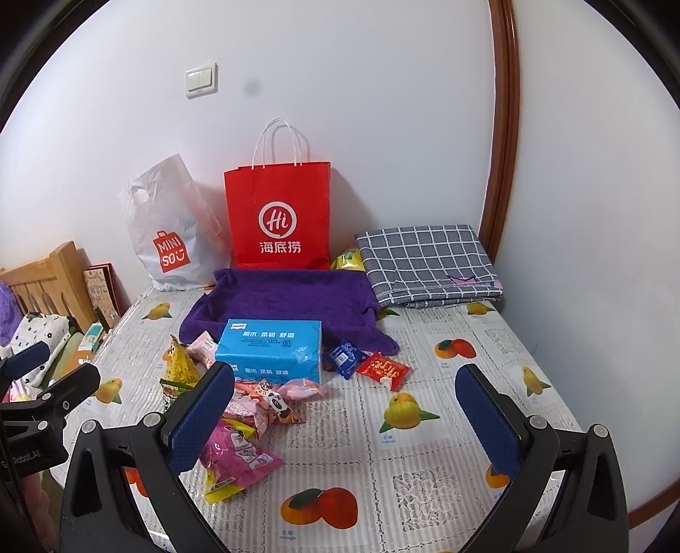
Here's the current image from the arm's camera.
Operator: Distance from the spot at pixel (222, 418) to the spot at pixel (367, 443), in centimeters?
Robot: About 17.8 cm.
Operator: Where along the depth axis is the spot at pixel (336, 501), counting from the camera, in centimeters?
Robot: It's 21.9 cm away.
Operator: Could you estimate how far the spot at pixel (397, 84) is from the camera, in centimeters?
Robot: Close to 48.7 cm.
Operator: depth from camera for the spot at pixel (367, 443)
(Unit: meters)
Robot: Close to 0.287 m.
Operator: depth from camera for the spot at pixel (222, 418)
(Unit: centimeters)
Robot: Approximately 25.3 cm.
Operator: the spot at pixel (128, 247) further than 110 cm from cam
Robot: No.
